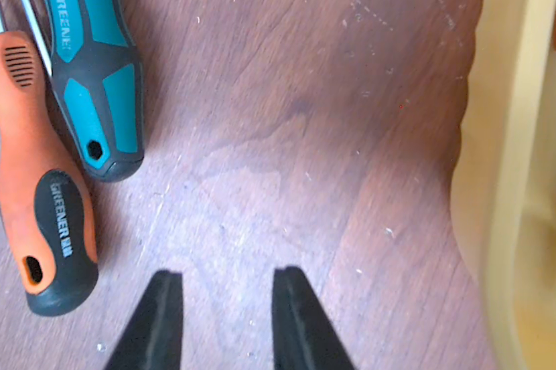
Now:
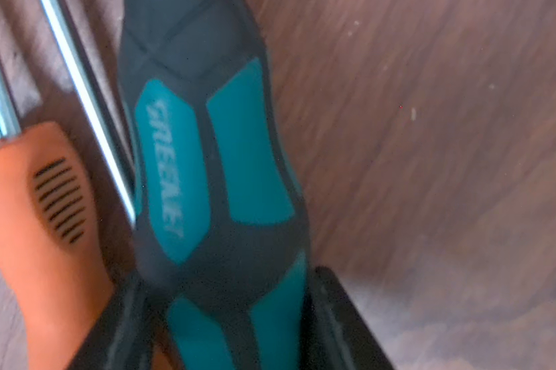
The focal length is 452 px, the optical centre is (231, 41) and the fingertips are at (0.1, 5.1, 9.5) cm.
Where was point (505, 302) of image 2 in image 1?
[262, 126]
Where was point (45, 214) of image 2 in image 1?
[8, 68]
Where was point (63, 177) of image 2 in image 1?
[20, 55]
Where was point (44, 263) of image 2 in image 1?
[8, 93]
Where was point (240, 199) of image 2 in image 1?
[98, 32]
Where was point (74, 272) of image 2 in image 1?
[25, 101]
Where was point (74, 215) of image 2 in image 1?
[25, 74]
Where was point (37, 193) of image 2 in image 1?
[5, 58]
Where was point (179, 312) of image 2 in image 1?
[70, 89]
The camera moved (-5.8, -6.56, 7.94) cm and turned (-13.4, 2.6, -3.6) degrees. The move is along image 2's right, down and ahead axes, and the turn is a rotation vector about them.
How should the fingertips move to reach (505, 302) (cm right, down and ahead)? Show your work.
In image 1: (262, 126)
Lens distortion: small
With the camera's turn undone = (262, 126) rotated by (13.4, -2.6, 3.6) degrees = (239, 20)
Shift in y = 20 - 302 = -282 px
Pixels from centre = 20 - 41 = -21 px
Depth = (focal length * move down - pixels from centre * move ahead) / shift = (452 * (-6.56) - (-21) * 7.94) / (-282) = (-2965.12 - (-166.74)) / (-282) = -2798.38 / (-282) = 9.9 cm
Right of the camera ~ 6.1 cm
Down from the camera ~ 5.4 cm
Offset = (right, down, depth) - fingertips = (6.1, 5.4, 9.9) - (0.1, 5.1, 9.5) = (6.0, 0.3, 0.4) cm
Between the fingers? no
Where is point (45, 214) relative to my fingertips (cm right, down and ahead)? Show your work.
In image 1: (8, 68)
Lens distortion: small
With the camera's turn undone = (8, 68) rotated by (13.4, -2.6, 3.6) degrees = (-20, -55)
Shift in y = -55 - 214 = -269 px
Pixels from centre = -55 - 41 = -96 px
Depth = (focal length * move down - pixels from centre * move ahead) / shift = (452 * (-6.56) - (-96) * 7.94) / (-269) = (-2965.12 - (-762.24)) / (-269) = -2202.88 / (-269) = 8.2 cm
Right of the camera ~ -3.4 cm
Down from the camera ~ 2.9 cm
Offset = (right, down, depth) - fingertips = (-3.4, 2.9, 8.2) - (0.1, 5.1, 9.5) = (-3.5, -2.2, -1.3) cm
Between the fingers? no
